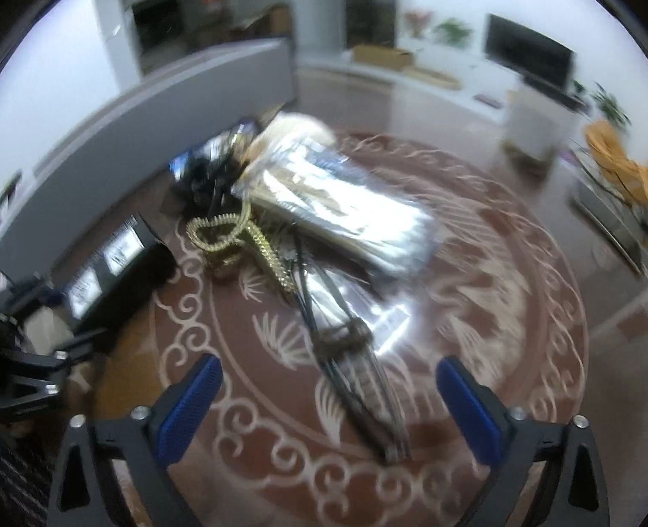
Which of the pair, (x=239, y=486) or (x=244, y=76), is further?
(x=244, y=76)

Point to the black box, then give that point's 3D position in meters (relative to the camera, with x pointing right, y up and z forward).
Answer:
(116,267), at (-0.140, 0.000, 0.134)

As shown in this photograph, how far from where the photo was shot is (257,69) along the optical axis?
26.7 cm

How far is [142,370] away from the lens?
0.430 ft

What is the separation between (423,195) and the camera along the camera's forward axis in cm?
21.1

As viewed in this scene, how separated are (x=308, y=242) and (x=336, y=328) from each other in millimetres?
64

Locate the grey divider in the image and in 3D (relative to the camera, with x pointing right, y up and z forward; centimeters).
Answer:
(154, 119), at (-19.5, 17.1, 21.8)

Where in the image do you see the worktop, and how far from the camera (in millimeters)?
(514,331), 138 millimeters

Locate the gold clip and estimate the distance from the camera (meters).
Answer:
[230, 237], 0.156 meters

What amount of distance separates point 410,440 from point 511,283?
0.134 meters

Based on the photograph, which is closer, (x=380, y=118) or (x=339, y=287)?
(x=339, y=287)

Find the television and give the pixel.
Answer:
(528, 55)

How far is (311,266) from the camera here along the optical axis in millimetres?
163

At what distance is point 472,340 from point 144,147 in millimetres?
371

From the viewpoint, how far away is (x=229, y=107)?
0.282m

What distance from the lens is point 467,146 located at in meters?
0.264

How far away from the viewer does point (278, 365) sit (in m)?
0.136

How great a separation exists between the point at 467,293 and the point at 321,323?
0.102 meters

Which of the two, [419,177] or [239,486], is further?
[419,177]

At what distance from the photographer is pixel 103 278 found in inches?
5.06

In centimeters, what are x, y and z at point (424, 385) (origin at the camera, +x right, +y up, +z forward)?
(5.7, -6.8, 12.7)

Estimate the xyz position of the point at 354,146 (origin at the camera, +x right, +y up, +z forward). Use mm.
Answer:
(32, 125, 257)
